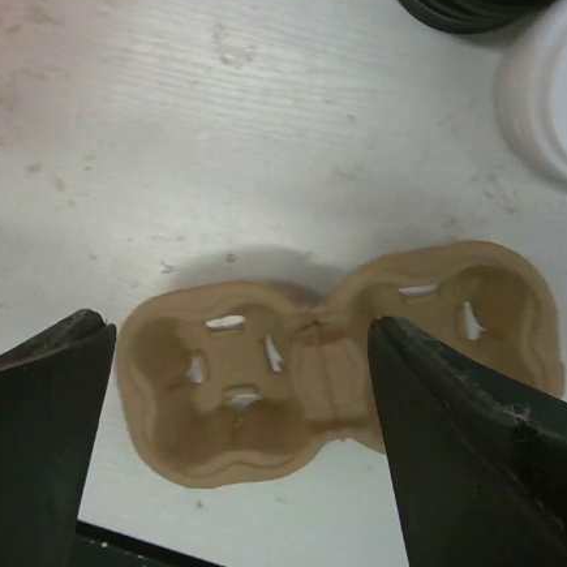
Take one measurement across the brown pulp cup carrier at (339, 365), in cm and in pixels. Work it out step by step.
True size ≈ 21.2 cm
Edges: (122, 402), (557, 328)
Apparent size = sqrt((557 - 122)^2 + (402 - 328)^2) = 441 px
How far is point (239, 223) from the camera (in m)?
0.313
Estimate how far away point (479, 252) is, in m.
0.252
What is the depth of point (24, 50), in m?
0.312
